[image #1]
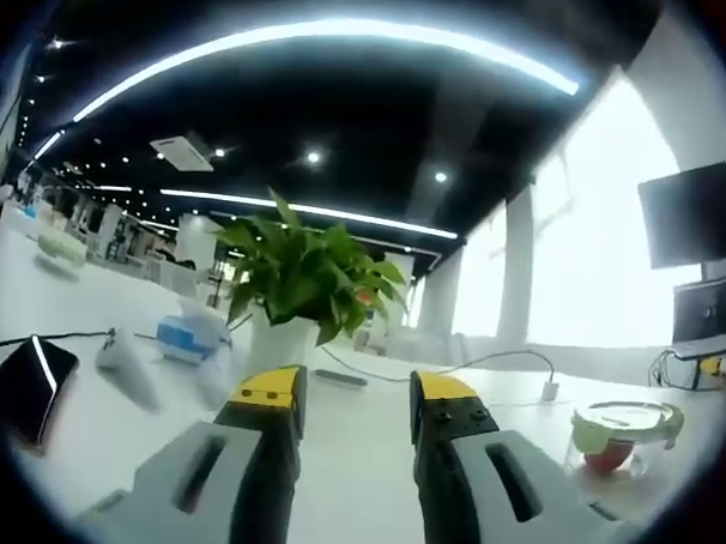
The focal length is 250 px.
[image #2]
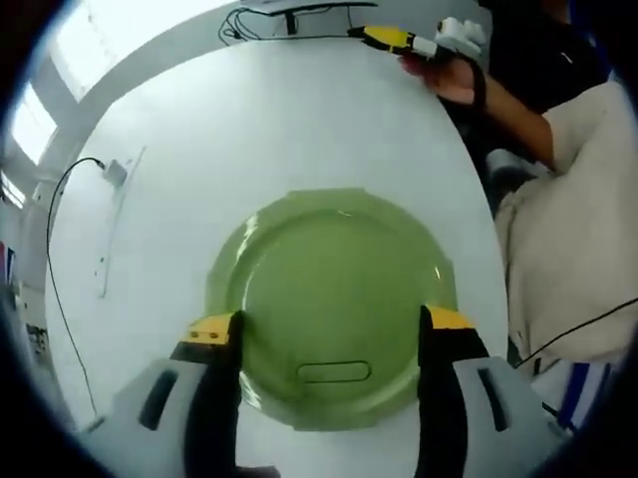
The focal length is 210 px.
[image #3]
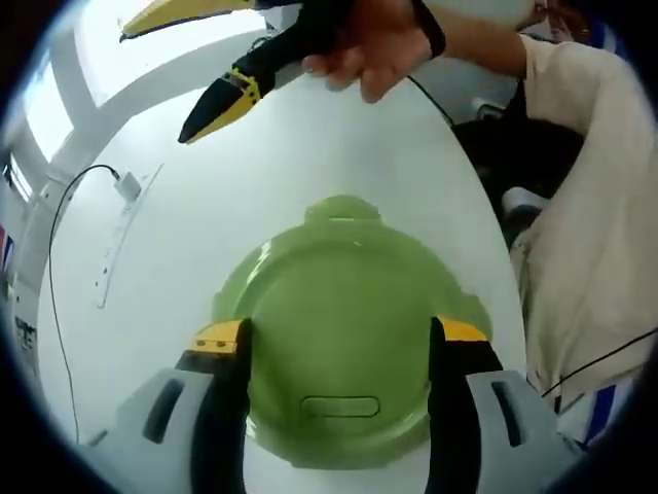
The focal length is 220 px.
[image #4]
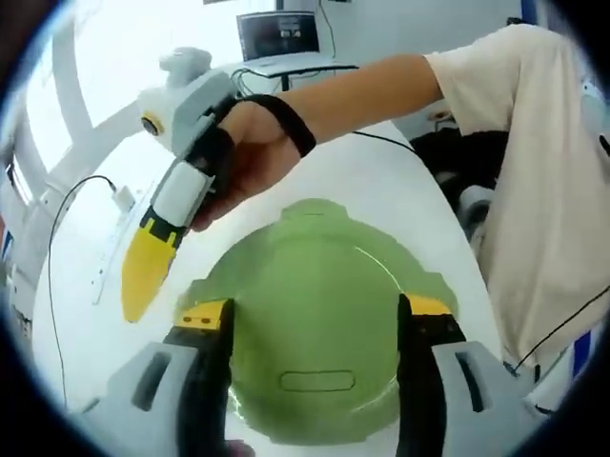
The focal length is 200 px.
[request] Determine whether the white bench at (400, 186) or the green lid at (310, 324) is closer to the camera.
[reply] the green lid
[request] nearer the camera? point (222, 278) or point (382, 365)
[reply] point (382, 365)
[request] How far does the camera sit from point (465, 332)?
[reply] 14cm
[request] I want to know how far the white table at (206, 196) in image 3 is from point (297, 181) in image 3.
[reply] 13cm
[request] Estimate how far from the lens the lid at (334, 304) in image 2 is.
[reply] 11cm
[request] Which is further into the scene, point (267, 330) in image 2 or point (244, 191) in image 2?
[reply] point (244, 191) in image 2
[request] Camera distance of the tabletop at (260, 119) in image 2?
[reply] 28cm
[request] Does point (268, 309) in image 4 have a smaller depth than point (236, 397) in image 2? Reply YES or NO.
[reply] NO
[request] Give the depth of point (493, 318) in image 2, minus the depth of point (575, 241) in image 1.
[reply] -131cm
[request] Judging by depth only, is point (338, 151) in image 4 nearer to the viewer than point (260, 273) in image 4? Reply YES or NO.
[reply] NO
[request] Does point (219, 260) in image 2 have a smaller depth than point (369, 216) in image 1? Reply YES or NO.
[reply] YES
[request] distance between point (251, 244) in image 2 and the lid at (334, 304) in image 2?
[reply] 6cm
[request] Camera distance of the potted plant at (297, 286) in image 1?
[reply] 36cm
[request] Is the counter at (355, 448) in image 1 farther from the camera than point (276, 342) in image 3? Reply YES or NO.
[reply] YES
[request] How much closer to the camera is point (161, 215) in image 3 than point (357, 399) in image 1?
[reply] 18cm
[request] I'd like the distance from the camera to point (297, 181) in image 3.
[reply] 27cm
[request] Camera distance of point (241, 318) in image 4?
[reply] 10cm
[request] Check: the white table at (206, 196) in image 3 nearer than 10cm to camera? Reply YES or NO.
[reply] NO
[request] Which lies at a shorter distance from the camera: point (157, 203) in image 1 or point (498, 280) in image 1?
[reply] point (498, 280) in image 1
